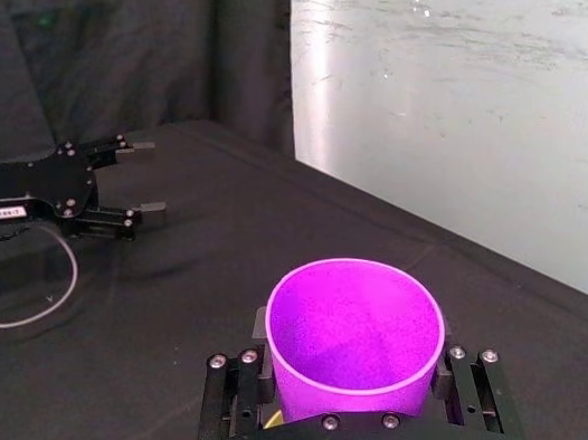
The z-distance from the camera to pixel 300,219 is 50.6 centimetres.
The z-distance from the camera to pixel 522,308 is 35.5 centimetres.
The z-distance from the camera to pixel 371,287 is 18.1 centimetres.
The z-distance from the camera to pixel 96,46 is 71.7 centimetres.
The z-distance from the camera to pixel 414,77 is 77.0 centimetres.
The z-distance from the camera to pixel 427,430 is 11.8 centimetres.
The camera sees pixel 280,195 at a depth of 56.1 centimetres.
